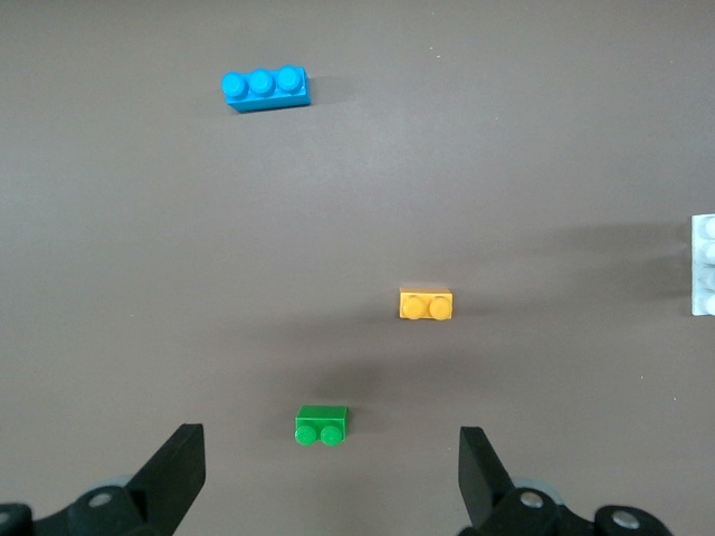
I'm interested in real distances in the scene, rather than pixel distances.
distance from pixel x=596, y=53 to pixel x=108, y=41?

58.7 cm

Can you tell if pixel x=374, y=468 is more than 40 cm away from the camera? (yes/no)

Yes

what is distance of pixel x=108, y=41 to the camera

52.5 cm

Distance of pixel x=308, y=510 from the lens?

60.6 cm

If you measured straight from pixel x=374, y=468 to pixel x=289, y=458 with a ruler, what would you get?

11.8 cm

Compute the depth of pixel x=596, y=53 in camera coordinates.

50.8 cm

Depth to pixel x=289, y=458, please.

59.5 cm

